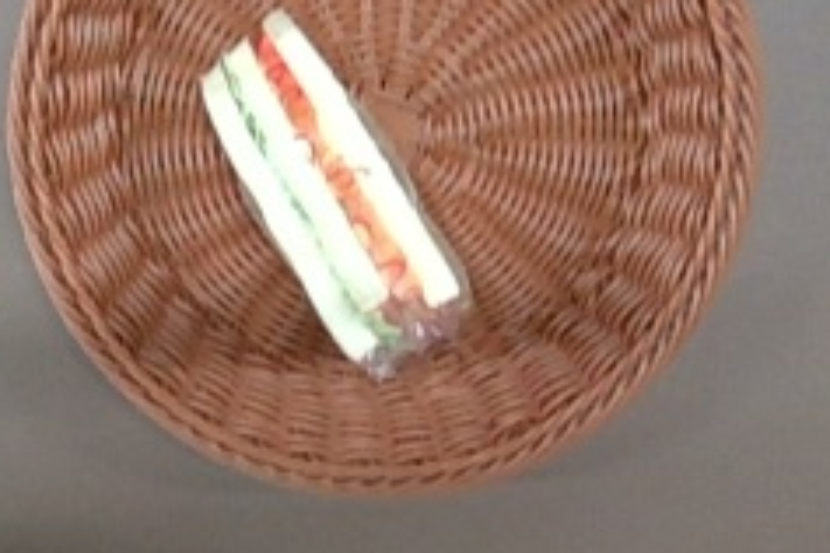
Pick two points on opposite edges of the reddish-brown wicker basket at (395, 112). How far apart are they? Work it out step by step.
Real span ≈ 29.1 cm
Opposite edges: (12, 112), (758, 112)
Apparent span = 758 - 12 = 746 px
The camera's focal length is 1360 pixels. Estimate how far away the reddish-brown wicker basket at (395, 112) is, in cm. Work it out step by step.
Distance from the camera = focal length · real span / apparent span = 1360 · 29.1 / 746 = 53.1 cm
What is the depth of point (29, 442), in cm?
62.9
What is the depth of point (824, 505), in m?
0.64
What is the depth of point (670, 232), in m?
0.56
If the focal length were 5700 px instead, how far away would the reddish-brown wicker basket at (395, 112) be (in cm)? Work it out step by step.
Distance from the camera = focal length · real span / apparent span = 5700 · 29.1 / 746 = 222.3 cm
